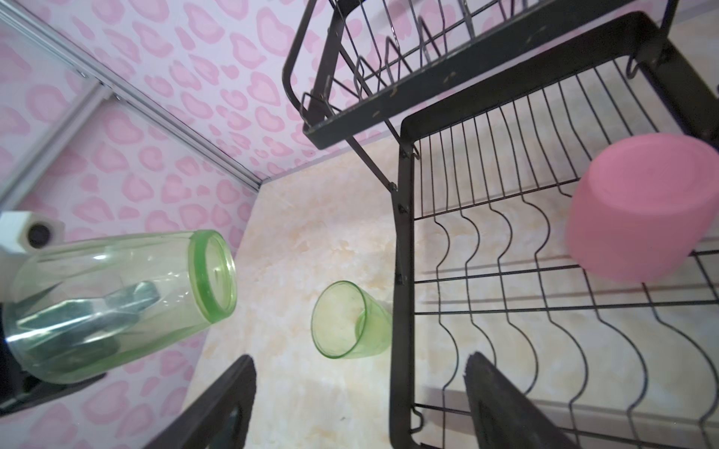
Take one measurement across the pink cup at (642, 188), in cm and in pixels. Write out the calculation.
Physical size ~ 11.6 cm
Edges: (642, 135), (642, 282)
Size in the image = 282 - 135 = 147 px
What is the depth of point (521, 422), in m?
0.064
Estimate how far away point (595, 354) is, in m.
0.218
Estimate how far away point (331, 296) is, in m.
0.334
